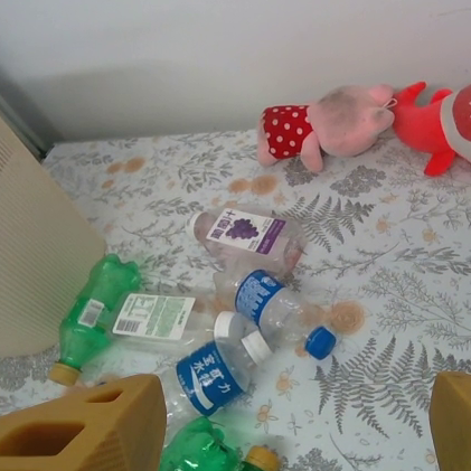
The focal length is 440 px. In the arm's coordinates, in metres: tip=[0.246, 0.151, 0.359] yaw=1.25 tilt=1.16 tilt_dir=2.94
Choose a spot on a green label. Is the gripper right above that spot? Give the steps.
Green label: at (149, 316)
Going straight down, the gripper lands: below the picture
Error right in the picture ≈ -0.257 m
Error up in the picture ≈ 0.218 m
Picture right, in the arm's axes = (cos(yaw), sin(yaw)) = (cos(1.25), sin(1.25)) = (0.315, 0.949)
Picture up, in the arm's axes = (-sin(yaw), cos(yaw)) = (-0.949, 0.315)
Move = error right * picture right + error up * picture up = -0.257 * (0.315, 0.949) + 0.218 * (-0.949, 0.315) = (-0.288, -0.175) m
Goal = tip + move = (0.246, 0.151) + (-0.288, -0.175) = (-0.042, -0.024) m
Distance to move = sqrt((-0.288)^2 + (-0.175)^2) = 0.337 m
Lined up (within 0.02 m)? 0.337 >= 0.02, so no
